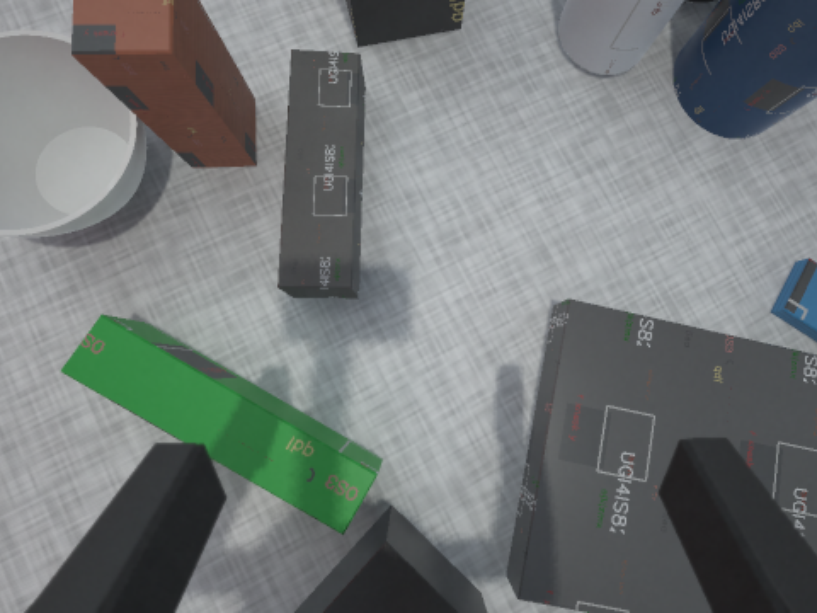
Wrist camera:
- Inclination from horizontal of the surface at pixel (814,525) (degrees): 0
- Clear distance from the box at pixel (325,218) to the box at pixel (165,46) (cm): 2.2
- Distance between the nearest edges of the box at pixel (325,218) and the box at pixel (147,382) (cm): 4.5
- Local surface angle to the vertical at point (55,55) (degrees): 18
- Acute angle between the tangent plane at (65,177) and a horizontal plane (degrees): 0
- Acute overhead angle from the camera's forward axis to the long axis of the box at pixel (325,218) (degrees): 3
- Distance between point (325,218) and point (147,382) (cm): 10.0
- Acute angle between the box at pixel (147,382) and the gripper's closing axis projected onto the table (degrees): 30
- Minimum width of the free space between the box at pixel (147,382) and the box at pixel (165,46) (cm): 8.1
